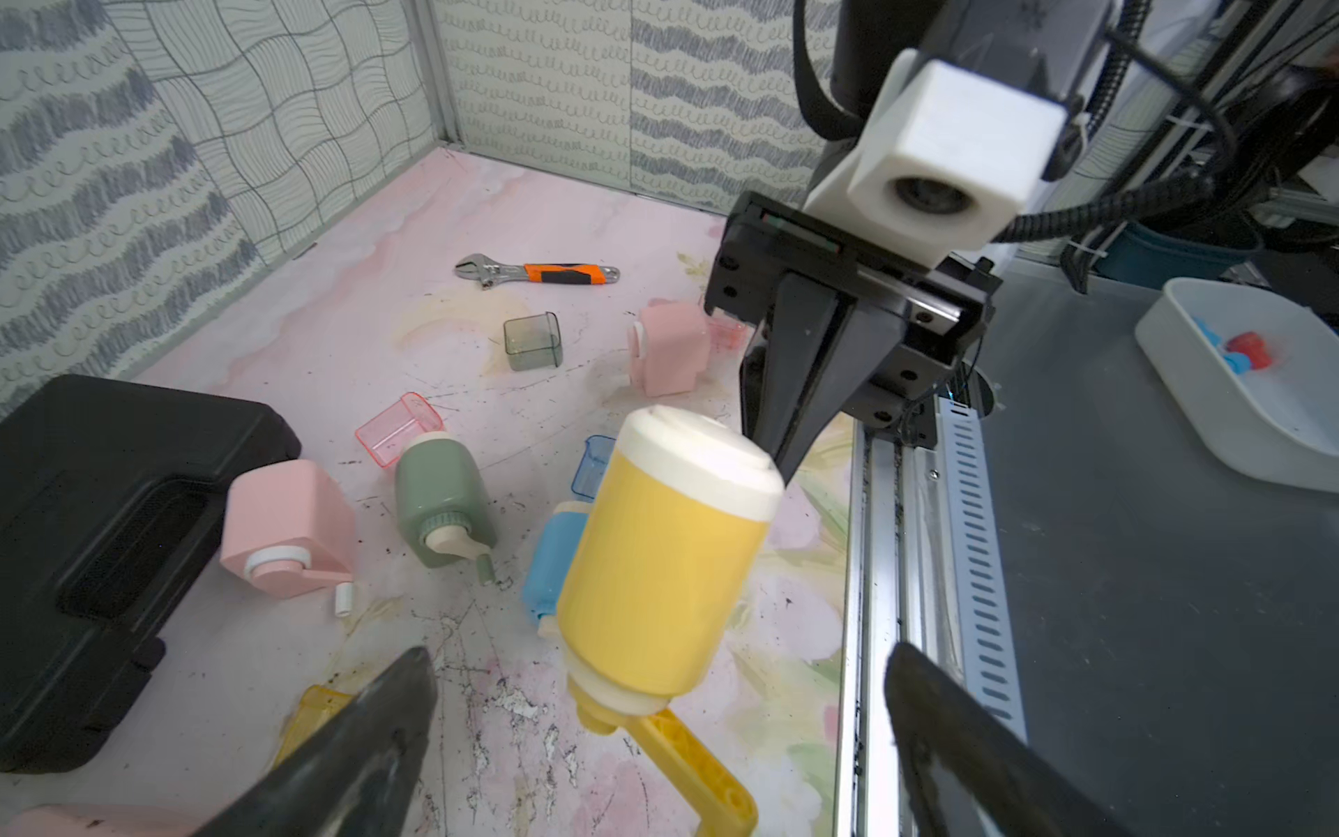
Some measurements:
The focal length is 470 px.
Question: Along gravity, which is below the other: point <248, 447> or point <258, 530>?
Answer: Point <248, 447>

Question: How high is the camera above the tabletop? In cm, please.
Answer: 38.2 centimeters

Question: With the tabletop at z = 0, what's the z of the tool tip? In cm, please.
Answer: 27.6 centimeters

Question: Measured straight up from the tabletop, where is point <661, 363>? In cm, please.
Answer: 4.9 centimeters

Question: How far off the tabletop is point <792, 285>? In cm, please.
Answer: 28.0 centimeters

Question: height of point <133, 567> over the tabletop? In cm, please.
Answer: 3.6 centimeters

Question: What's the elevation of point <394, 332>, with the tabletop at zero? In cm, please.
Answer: 0.0 centimeters

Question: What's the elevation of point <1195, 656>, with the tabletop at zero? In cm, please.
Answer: 0.0 centimeters

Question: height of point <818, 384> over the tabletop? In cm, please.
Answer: 26.3 centimeters

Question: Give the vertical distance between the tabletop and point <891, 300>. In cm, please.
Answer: 27.8 centimeters

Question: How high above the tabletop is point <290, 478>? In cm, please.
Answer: 7.7 centimeters

